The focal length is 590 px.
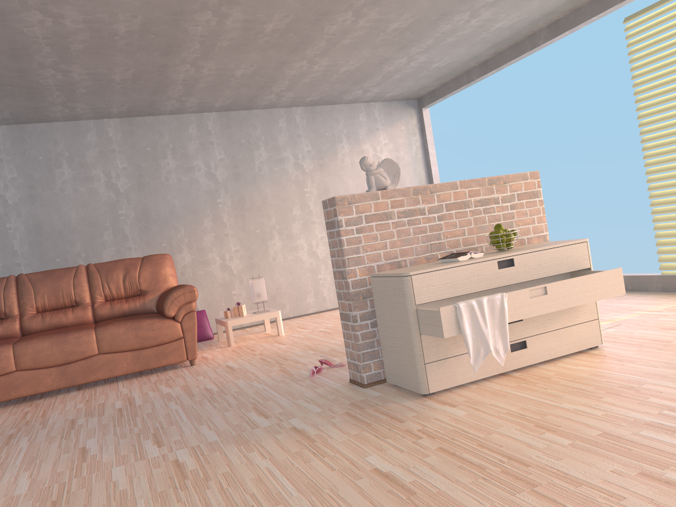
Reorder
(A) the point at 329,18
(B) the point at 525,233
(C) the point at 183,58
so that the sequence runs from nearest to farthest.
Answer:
(B) the point at 525,233
(A) the point at 329,18
(C) the point at 183,58

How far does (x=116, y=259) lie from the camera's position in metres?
6.16

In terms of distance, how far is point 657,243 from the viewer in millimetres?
4722

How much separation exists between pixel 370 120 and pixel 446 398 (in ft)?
16.9

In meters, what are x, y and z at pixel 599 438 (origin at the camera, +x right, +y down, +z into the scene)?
(0.91, 0.64, 2.03)

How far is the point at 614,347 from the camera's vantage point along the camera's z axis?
3.21 m

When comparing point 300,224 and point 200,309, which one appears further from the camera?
point 300,224

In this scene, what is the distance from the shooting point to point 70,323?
4918mm

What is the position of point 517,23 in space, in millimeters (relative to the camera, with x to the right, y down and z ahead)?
(1594, -2039, 5187)

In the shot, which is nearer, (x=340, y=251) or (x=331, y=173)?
(x=340, y=251)

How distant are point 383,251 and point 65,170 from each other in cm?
419

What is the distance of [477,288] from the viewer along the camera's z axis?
2.95 metres

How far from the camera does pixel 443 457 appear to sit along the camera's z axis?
2069 mm

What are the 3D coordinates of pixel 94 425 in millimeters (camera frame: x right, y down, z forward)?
(-1381, 973, 3313)

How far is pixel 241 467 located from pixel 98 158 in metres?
4.77

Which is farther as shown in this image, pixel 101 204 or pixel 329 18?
pixel 101 204

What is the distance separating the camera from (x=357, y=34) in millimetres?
4827

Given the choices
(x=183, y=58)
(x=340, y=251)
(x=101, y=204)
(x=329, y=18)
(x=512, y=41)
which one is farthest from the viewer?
(x=101, y=204)

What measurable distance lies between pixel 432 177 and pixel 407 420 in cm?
537

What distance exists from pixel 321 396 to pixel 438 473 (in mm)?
1289

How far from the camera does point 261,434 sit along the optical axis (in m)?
2.66

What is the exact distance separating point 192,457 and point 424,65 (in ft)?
15.7

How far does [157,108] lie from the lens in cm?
609
